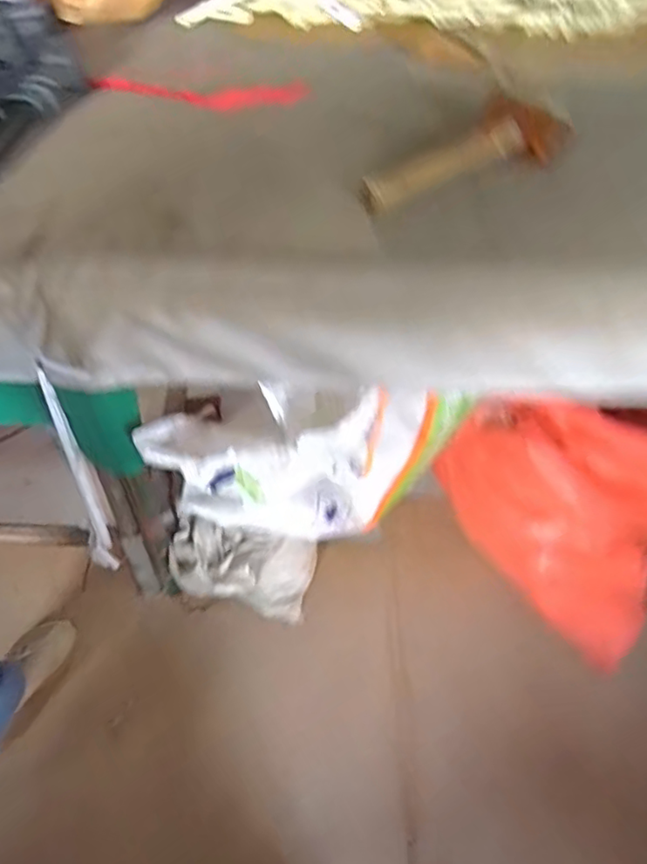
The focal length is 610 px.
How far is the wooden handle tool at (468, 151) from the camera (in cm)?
67.6
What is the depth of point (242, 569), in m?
1.031
